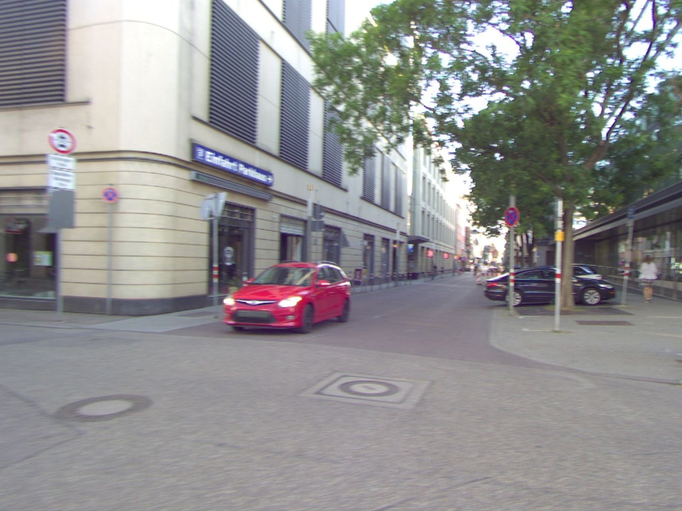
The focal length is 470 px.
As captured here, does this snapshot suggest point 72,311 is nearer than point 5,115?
Yes

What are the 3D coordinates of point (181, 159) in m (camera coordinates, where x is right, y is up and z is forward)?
(-4.68, 2.73, 14.24)

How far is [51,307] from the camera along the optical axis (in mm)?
14088

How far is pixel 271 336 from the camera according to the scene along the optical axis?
29.3 ft

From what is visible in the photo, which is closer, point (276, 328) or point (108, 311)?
point (276, 328)

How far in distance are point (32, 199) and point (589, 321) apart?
51.3 ft

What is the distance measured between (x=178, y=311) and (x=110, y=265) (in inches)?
83.8

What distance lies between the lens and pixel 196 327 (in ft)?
33.8

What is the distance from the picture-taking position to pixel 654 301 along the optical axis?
14.9 m

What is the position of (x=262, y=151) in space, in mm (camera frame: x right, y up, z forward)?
(-3068, 3940, 18830)

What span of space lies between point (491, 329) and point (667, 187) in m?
14.6

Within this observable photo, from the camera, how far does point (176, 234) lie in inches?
551

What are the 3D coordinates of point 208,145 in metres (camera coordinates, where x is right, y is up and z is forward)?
(-4.21, 3.40, 15.42)

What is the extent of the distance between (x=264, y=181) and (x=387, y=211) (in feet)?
69.9

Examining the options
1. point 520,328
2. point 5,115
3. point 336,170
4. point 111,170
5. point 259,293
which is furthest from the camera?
point 336,170

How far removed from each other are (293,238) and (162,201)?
372 inches

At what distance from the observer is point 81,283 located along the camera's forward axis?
13554 millimetres

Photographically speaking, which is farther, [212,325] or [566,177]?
[566,177]

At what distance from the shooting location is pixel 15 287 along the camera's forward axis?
16725 mm

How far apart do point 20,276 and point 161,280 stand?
22.2ft

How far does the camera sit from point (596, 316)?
465 inches

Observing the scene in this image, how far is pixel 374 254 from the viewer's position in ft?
115

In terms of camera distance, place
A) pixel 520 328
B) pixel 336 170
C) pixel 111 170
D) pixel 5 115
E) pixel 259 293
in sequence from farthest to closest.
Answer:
pixel 336 170
pixel 5 115
pixel 111 170
pixel 520 328
pixel 259 293
